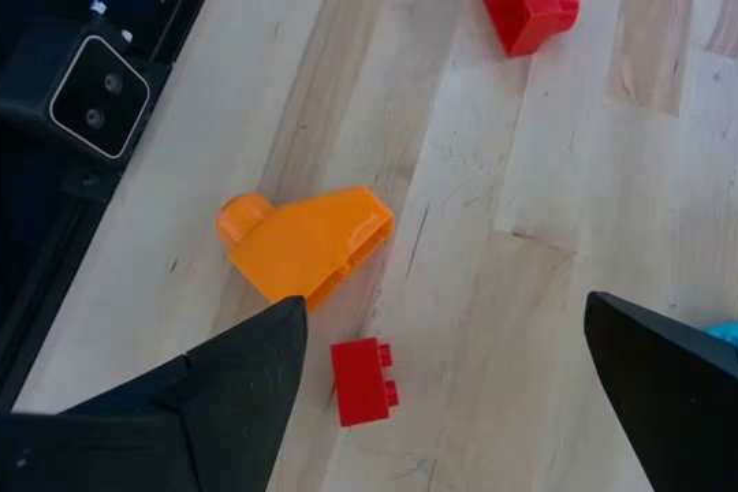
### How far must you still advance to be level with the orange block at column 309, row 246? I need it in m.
Around 0.079 meters forward.

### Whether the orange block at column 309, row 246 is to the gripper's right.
no

